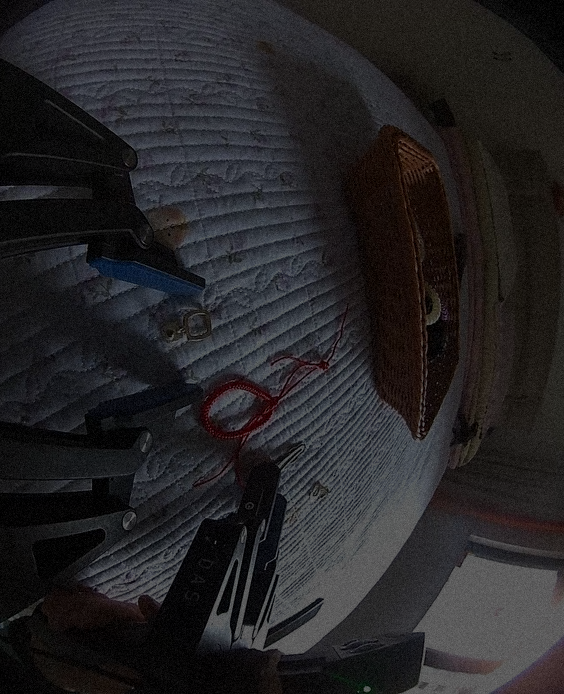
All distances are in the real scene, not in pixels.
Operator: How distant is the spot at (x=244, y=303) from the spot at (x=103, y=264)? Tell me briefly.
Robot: Estimated: 3.4 in.
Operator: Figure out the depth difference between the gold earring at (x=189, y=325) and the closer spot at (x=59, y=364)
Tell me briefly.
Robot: Around 1.5 in, I think.
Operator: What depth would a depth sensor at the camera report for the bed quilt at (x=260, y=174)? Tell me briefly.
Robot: 5.5 in.
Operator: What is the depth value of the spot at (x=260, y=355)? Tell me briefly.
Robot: Close to 6.2 in.
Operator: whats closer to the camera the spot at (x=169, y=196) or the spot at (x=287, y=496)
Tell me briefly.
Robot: Looks like the spot at (x=169, y=196).
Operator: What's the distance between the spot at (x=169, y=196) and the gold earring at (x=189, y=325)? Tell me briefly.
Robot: It's about 2.5 in.
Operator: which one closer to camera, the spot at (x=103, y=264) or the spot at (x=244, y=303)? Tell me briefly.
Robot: That's the spot at (x=103, y=264).
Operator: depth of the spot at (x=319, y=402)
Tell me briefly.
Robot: Estimated at 7.9 in.
